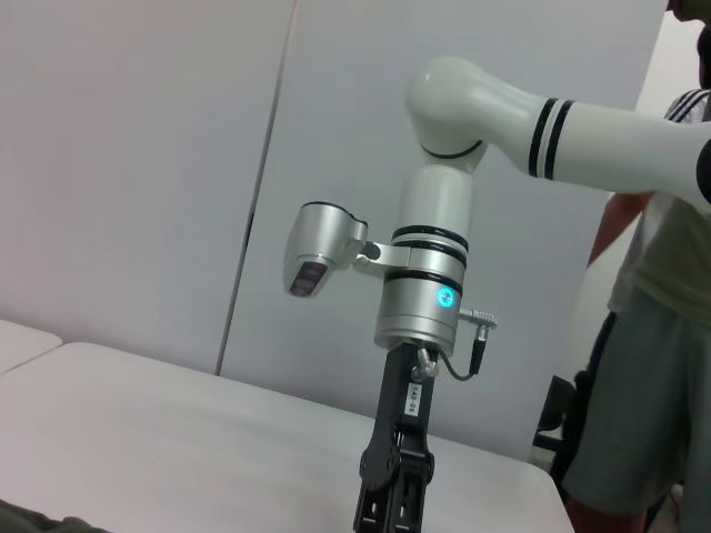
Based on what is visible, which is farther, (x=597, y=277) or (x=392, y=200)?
(x=597, y=277)

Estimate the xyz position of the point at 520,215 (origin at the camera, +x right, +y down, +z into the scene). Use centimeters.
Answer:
(19.0, -6.0, 74.7)

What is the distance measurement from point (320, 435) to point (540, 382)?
0.262 m

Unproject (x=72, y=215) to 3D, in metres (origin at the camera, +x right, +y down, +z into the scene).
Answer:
(-0.321, -0.064, 0.796)

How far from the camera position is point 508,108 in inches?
19.43

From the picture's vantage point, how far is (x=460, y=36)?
28.19 inches

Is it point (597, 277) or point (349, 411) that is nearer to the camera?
point (349, 411)

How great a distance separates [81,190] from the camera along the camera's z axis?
789 mm

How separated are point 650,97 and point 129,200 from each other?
1.559 m

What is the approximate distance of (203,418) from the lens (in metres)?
0.689

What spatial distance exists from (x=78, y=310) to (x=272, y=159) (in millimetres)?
300

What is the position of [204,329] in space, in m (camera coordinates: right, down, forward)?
(-0.170, 0.070, 0.804)

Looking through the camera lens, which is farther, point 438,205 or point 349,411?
point 349,411

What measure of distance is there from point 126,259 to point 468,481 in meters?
0.458

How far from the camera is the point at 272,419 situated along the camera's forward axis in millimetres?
722

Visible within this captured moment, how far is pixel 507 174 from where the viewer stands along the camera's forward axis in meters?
0.740

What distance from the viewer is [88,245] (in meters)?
0.801

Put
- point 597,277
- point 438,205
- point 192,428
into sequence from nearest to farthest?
1. point 438,205
2. point 192,428
3. point 597,277

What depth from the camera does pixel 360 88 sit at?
736 mm

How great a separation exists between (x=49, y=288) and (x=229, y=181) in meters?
0.258

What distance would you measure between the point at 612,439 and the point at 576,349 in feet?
4.290

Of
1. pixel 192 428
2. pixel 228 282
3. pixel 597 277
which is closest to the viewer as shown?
pixel 192 428

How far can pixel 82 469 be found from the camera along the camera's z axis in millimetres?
548
